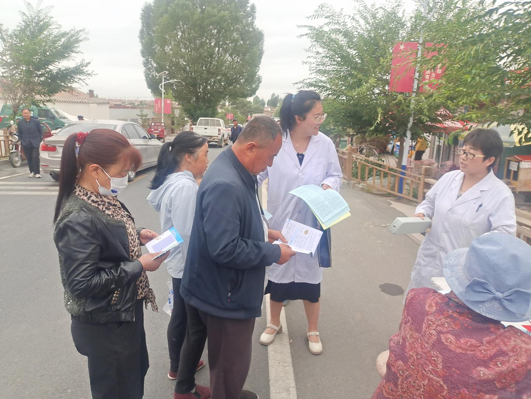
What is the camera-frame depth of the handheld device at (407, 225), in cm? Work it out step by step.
Edges: (390, 225), (431, 225)
Physical size across the line of sight ≈ 20.5 cm
Size in the image = 431 - 390 = 41 px
Focal length ≈ 380 px
Distance from the camera = focal length × physical size / size in the image = 380 × 20.5 / 41 = 190.0 cm
